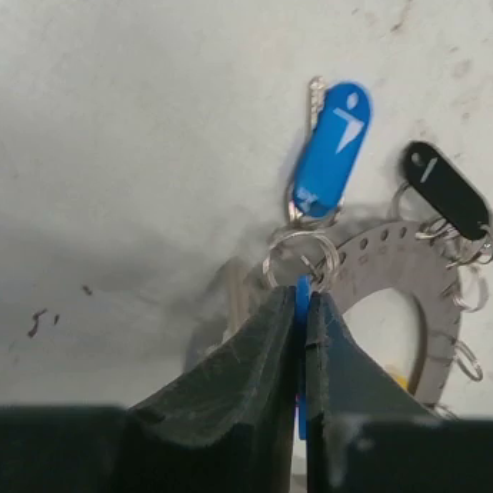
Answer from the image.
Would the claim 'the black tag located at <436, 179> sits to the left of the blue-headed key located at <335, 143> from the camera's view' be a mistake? yes
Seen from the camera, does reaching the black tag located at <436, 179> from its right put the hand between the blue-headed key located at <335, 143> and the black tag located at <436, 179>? no
